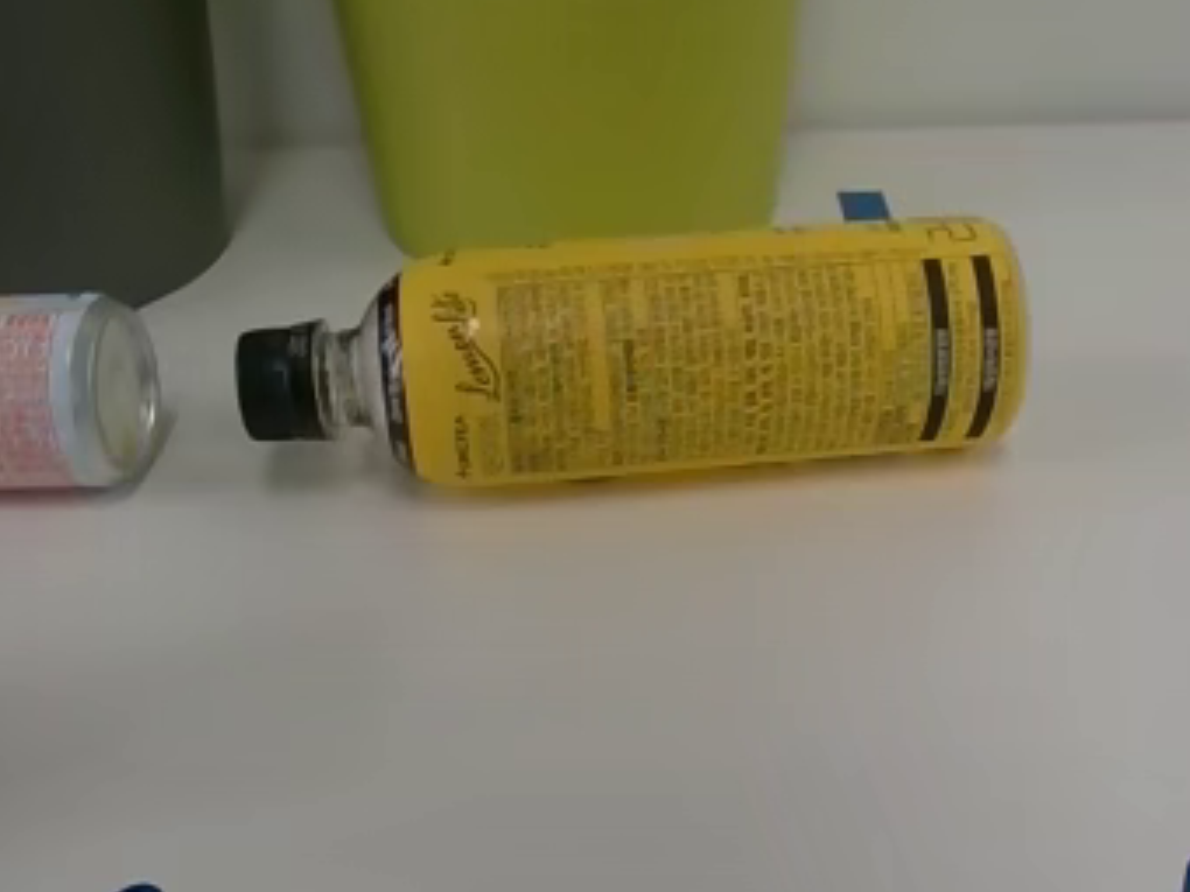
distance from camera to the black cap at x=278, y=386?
Approximately 35.6cm
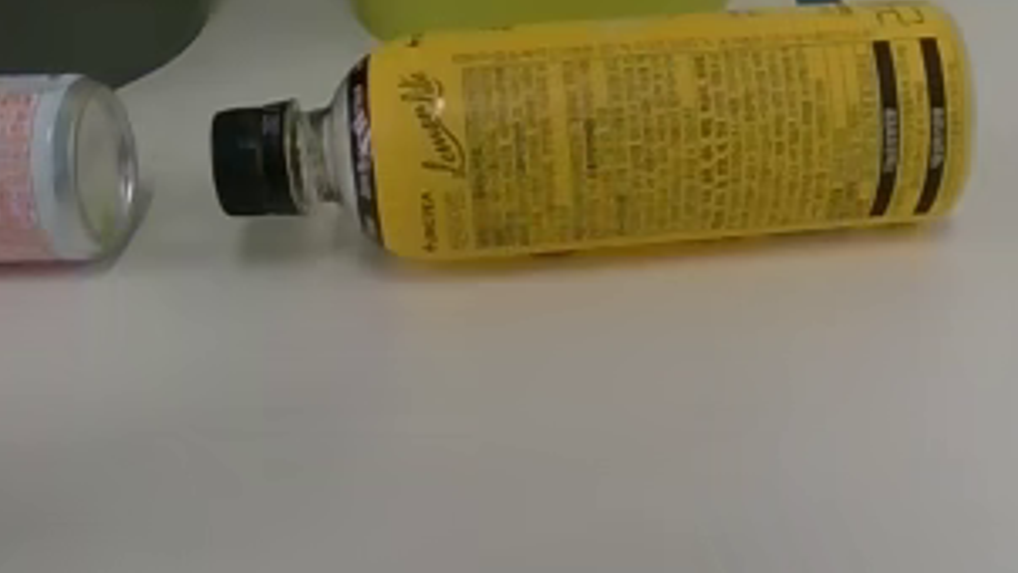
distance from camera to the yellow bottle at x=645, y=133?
Approximately 34.6cm
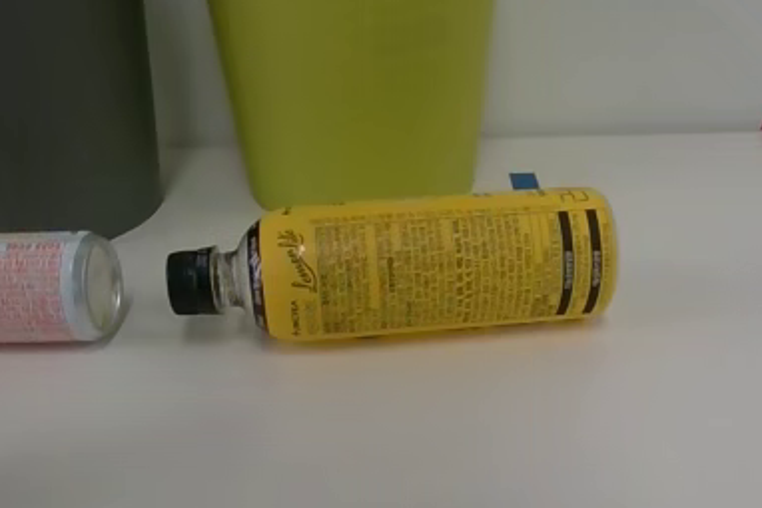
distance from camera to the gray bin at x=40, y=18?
Approximately 39.6cm
